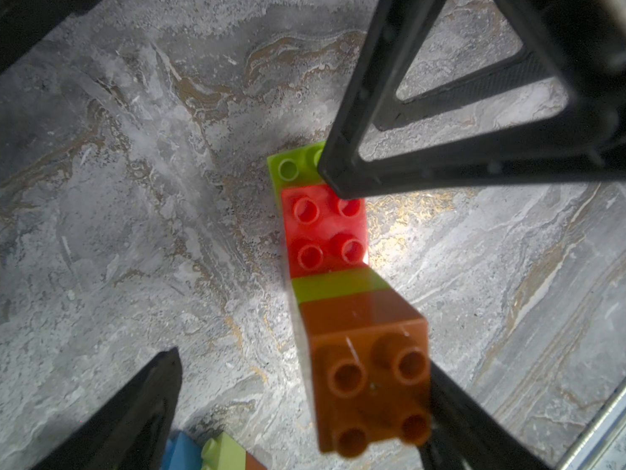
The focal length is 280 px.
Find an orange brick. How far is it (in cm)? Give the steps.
Location: (366, 330)
Edge pixels: (312, 381), (428, 364)
Size in the image = sqrt((428 - 312)^2 + (381 - 364)^2) = 117 px
Physical size: about 3.0 cm
Distance = focal length * physical size / size in the image = 280 * 3.0 / 117 = 7.2 cm
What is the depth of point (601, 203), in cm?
18.7
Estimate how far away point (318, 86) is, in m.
0.159
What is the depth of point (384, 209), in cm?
17.0
